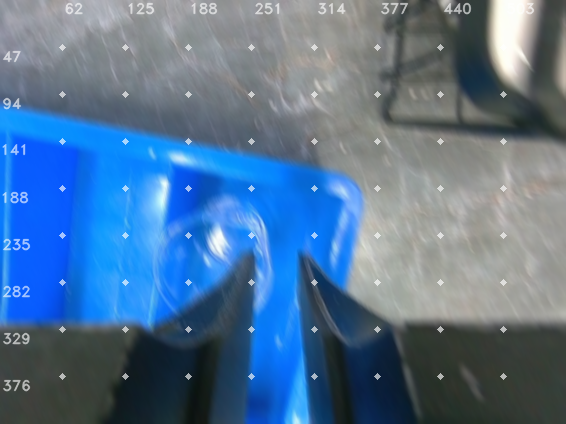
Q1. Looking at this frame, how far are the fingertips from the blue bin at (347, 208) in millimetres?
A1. Approximately 38 mm

